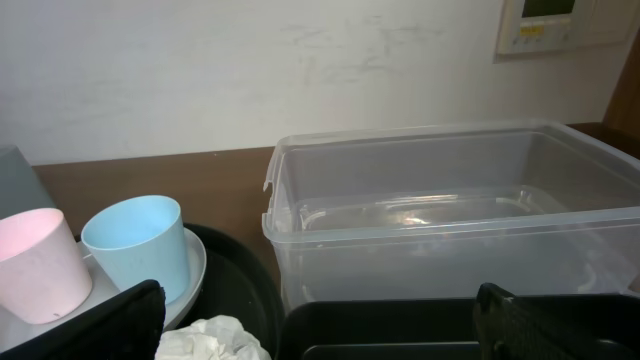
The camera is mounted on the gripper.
Input: Would turning the camera left swing it toward or away from the pink cup at pixel (45, 279)?
1. toward 2. away from
Output: 1
Input: Does the blue cup at pixel (134, 233) fall inside the right half of the frame?
1. yes 2. no
Output: 2
Input: From the wrist camera's view, which side of the pink cup at pixel (45, 279) faces away from the gripper: left or right?
1. left 2. right
Output: 1
